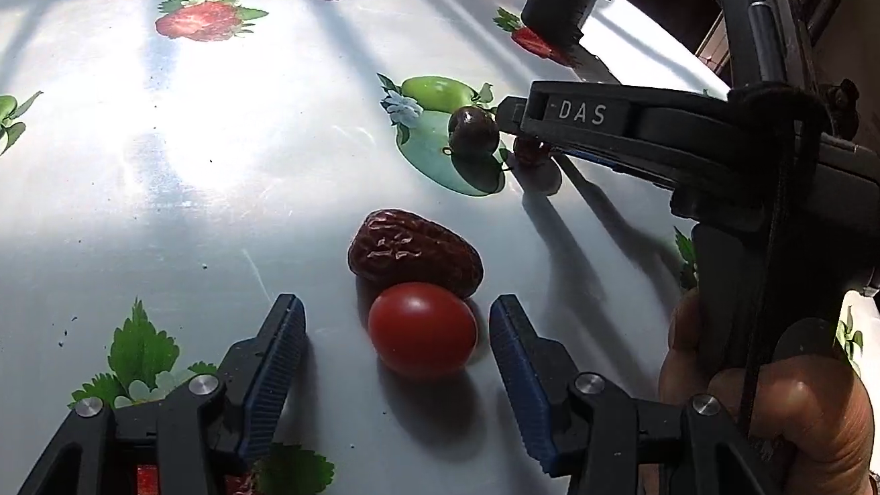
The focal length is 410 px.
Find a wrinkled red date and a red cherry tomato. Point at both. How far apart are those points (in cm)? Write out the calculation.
Wrinkled red date: at (414, 253), depth ≈ 12.7 cm
Red cherry tomato: at (422, 330), depth ≈ 10.6 cm
Gap in the image plane ≈ 1.8 cm
Depth gap = 12.7 - 10.6 = 2.1 cm
Distance = √(gap in the image plane² + depth gap²) = √(1.8² + 2.1²) = 2.8 cm
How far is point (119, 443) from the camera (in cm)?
5.8
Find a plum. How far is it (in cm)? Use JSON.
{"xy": [472, 132], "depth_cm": 18.5}
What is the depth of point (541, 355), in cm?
8.5
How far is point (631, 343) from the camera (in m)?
0.15
